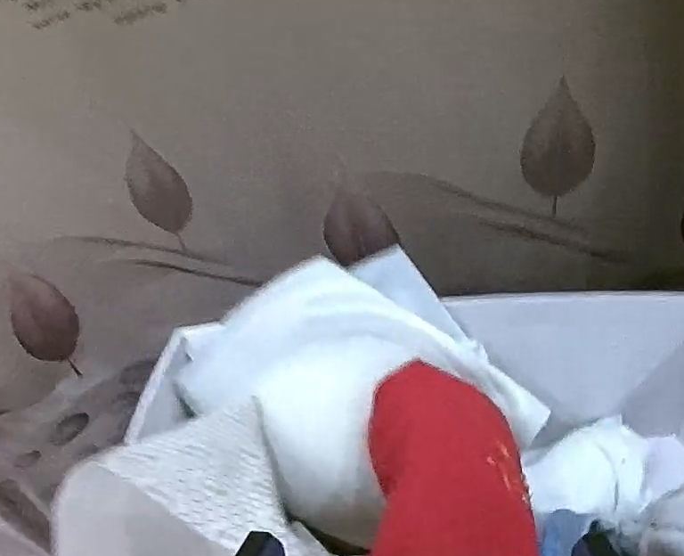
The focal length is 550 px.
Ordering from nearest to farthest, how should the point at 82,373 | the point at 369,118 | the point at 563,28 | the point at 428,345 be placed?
the point at 428,345 → the point at 563,28 → the point at 369,118 → the point at 82,373

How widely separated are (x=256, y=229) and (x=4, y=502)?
15.31 inches

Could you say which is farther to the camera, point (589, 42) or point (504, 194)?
point (504, 194)

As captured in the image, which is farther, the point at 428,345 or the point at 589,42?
the point at 589,42

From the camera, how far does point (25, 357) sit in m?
0.42

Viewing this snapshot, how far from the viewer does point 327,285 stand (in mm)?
234

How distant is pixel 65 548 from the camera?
0.14 m

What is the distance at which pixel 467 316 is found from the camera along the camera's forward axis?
252 millimetres

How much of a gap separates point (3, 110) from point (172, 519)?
336 millimetres

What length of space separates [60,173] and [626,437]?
420mm

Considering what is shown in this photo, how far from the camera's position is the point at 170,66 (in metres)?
0.33

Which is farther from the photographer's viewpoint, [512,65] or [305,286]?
[512,65]

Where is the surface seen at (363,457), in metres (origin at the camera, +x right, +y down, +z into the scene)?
(0.008, 0.073, 0.214)

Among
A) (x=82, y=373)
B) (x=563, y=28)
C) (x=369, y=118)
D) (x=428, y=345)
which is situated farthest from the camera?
(x=82, y=373)

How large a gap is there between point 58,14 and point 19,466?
38.5 centimetres

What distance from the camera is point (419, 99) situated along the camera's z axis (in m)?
0.33

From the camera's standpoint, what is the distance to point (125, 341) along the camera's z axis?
1.531 ft

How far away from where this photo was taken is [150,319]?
465 mm

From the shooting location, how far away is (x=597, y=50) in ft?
0.94

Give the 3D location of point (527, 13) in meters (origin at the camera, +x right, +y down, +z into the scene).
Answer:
(0.100, -0.160, 0.282)

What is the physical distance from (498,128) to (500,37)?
0.06 metres

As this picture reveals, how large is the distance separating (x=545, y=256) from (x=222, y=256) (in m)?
0.26

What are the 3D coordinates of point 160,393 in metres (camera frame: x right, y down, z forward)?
(-0.084, 0.049, 0.237)
